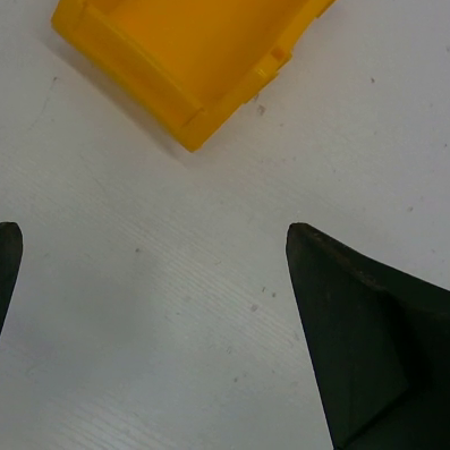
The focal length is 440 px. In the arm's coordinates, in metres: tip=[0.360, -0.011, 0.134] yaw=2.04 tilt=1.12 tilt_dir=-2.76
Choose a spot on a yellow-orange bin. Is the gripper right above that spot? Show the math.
Yellow-orange bin: pixel (133, 76)
Going straight down, the gripper lands at: (118, 276)
Error right in the image ≈ 0.002 m
Error up in the image ≈ 0.116 m
Image right, in the arm's axes = (cos(yaw), sin(yaw)) = (cos(2.04), sin(2.04)) = (-0.452, 0.892)
Image up, in the arm's axes = (-sin(yaw), cos(yaw)) = (-0.892, -0.452)
Move = error right * image right + error up * image up = 0.002 * (-0.452, 0.892) + 0.116 * (-0.892, -0.452) = (-0.104, -0.051) m
Target = tip + move = (0.360, -0.011) + (-0.104, -0.051) = (0.256, -0.062) m
Length of the move = sqrt((-0.104)^2 + (-0.051)^2) = 0.116 m
Lined up (within 0.02 m)? 0.116 >= 0.02, so no
